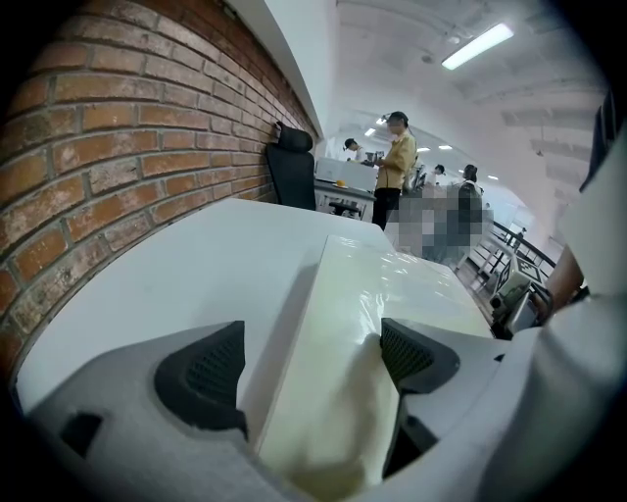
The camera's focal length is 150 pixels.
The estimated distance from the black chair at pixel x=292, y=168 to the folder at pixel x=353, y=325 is 97.7 centimetres.
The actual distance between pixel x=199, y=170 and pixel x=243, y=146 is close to 27.2 centimetres.
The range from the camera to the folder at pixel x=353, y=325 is 9.4 centimetres.
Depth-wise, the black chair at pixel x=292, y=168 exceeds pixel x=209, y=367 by 82.2 centimetres.
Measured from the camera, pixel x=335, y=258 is 14.0 centimetres away.
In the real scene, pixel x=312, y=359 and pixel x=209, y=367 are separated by 5.2 centimetres, point to point.
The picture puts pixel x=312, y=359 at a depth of 7.2 centimetres.
